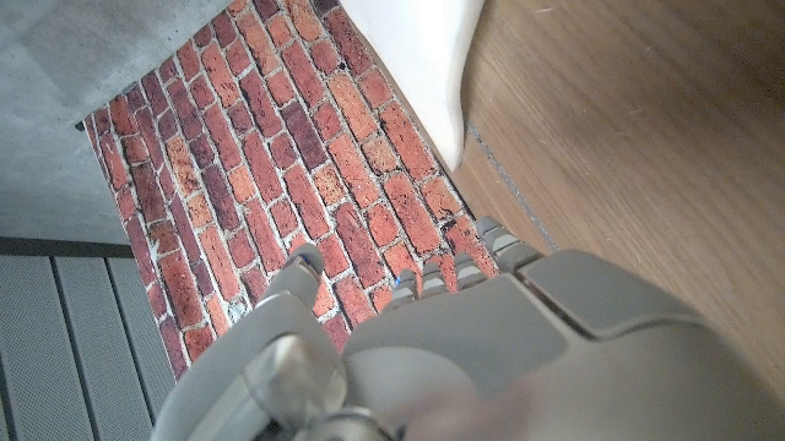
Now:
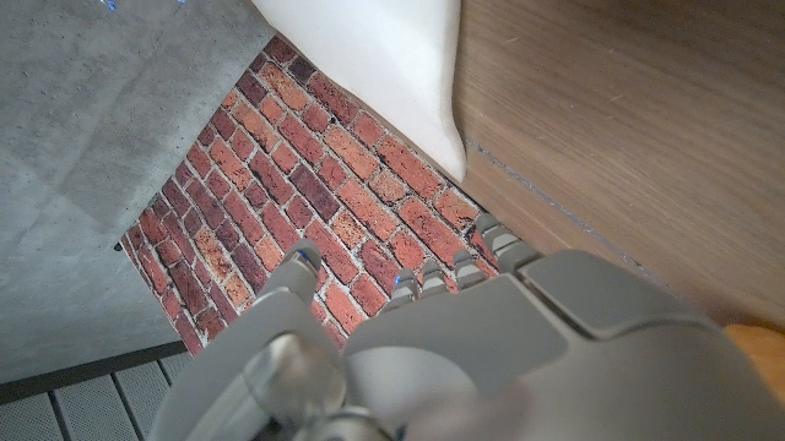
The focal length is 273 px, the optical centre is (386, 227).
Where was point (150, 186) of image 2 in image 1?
[129, 72]
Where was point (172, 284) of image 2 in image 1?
[131, 184]
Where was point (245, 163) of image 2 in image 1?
[236, 79]
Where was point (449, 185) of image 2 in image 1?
[441, 172]
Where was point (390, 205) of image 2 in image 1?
[378, 174]
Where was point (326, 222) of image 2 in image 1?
[309, 171]
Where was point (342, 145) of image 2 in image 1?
[345, 95]
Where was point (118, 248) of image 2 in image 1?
[80, 127]
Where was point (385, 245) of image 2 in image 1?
[362, 213]
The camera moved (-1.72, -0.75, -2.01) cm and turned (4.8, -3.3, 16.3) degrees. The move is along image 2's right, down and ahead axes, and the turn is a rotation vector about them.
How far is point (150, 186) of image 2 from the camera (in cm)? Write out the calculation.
Match in image 1: (129, 72)
Lens distortion: small, but non-square pixels can throw off triangulation
Estimated depth ≈ 95.5 cm
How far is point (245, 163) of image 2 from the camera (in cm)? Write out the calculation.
Match in image 1: (236, 79)
Lens distortion: small, but non-square pixels can throw off triangulation
Estimated depth ≈ 81.5 cm
